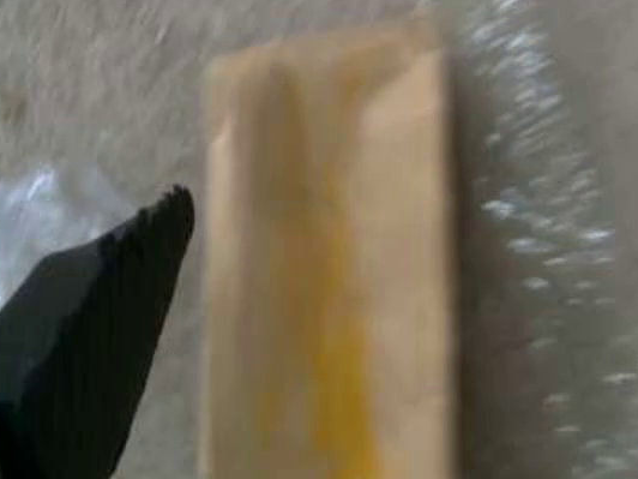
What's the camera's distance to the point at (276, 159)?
7.4 inches
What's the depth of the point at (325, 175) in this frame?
7.5 inches
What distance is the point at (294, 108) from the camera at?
7.4 inches
